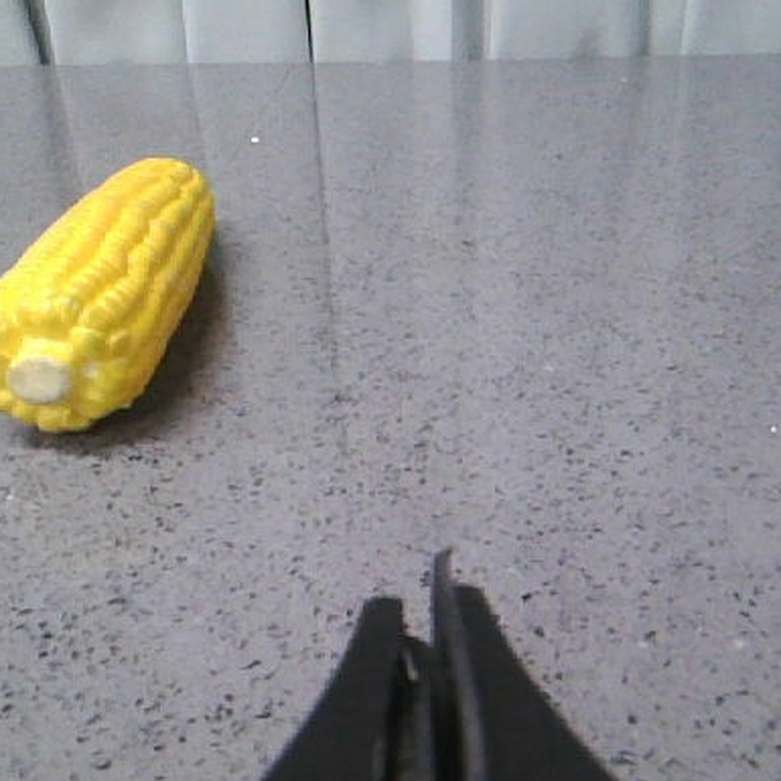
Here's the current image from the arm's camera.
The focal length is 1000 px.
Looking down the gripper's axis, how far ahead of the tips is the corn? Approximately 15.8 cm
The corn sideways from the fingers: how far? Left by 9.4 cm
